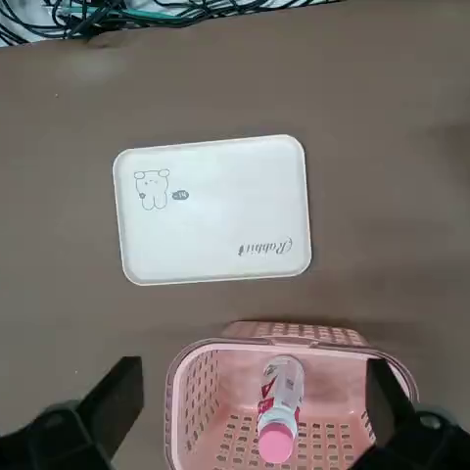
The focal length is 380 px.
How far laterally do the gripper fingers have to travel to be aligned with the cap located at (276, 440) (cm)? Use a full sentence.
The side-to-side move that centers the gripper on the cap located at (276, 440) is 0.4 cm right.
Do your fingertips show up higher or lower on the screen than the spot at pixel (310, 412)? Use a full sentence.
In the picture, the fingertips appear higher than the spot at pixel (310, 412).
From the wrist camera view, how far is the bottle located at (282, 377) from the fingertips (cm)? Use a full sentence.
The gap from the gripper tips to the bottle located at (282, 377) is around 39.6 cm.
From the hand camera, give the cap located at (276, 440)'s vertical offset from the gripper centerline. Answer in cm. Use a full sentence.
According to the wrist camera, the cap located at (276, 440) sits relative to the claw's center line at 20.3 cm down.
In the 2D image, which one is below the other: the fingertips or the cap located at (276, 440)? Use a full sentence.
The cap located at (276, 440) appears below the fingertips in the 2D image.
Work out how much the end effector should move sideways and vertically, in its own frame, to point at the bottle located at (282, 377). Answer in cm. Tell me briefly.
Go 1.0 cm right and 18.5 cm down.
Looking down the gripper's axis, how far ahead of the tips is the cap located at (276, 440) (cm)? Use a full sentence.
In the pointing direction, the distance still to close between the jaws and the cap located at (276, 440) is 23.9 cm.
